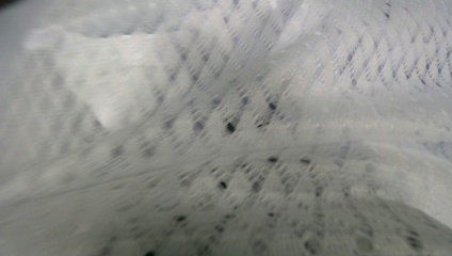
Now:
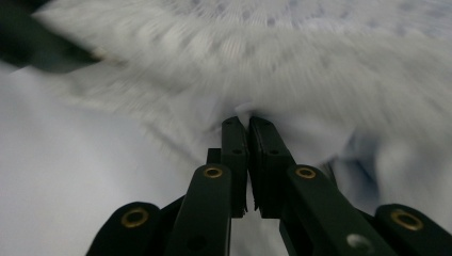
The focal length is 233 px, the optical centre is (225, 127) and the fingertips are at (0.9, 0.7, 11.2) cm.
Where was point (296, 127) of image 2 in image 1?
[197, 217]
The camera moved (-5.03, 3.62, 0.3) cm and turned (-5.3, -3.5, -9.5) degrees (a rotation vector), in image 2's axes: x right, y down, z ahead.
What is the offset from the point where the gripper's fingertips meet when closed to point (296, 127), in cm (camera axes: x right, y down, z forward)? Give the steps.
Match in image 1: (197, 217)
Lens distortion: small
Without the rotation = (197, 217) rotated by (5.3, 3.5, 9.5) degrees = (200, 188)
Parallax in x = 200 - 296 = -96 px
Pixels from centre = 200 - 225 = -25 px
Depth = (focal length * move right - pixels from centre * move ahead) / parallax = (233 * (-5.03) - (-25) * 0.3) / (-96) = (-1171.99 - (-7.5)) / (-96) = -1164.49 / (-96) = 12.1 cm
Right of the camera = (x - centre x) * depth / focal length = (296 - 225) * 12.1 / 233 = 3.7 cm
Down from the camera = (y - centre y) * depth / focal length = (127 - 127) * 12.1 / 233 = 0.0 cm
From the fingertips = (right, down, depth) - fingertips = (3.7, 0.0, 12.1) - (0.9, 0.7, 11.2) = (2.8, -0.7, 0.9) cm
Would the fingertips close on that exact spot? maybe
